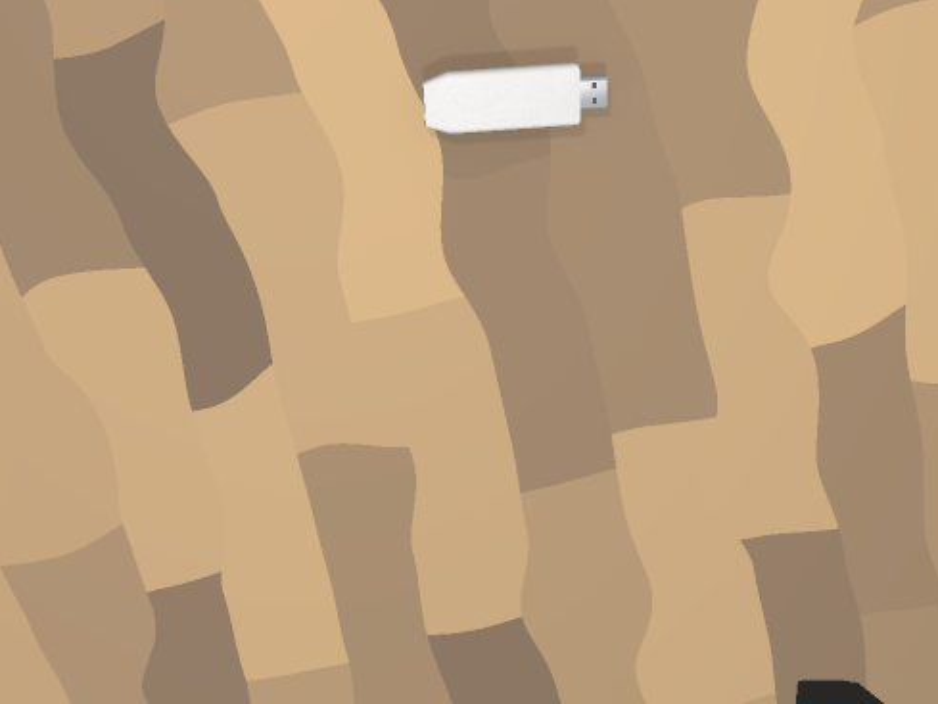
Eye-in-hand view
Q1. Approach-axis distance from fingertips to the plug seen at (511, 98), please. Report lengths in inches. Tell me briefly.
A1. The plug seen at (511, 98): 6.2 inches.

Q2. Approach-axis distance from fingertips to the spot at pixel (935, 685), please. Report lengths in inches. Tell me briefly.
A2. The spot at pixel (935, 685): 6.7 inches.

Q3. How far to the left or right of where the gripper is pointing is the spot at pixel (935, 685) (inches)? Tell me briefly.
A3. Something like 6.5 inches right.

